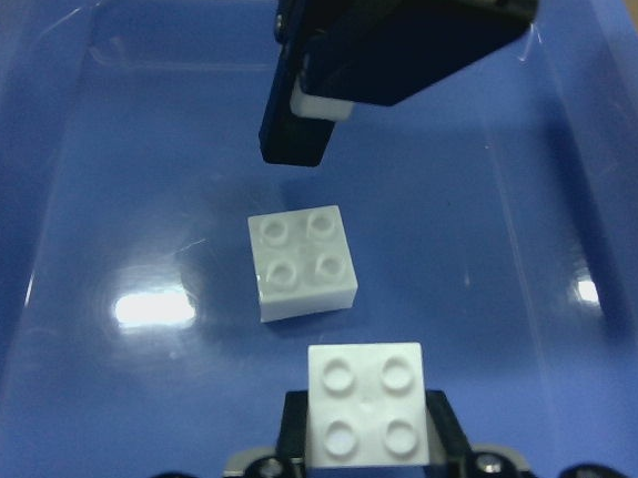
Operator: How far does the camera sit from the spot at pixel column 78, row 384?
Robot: 0.166 m
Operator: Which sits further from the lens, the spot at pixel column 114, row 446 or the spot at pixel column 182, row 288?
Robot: The spot at pixel column 182, row 288
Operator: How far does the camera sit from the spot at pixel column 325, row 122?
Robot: 0.165 m
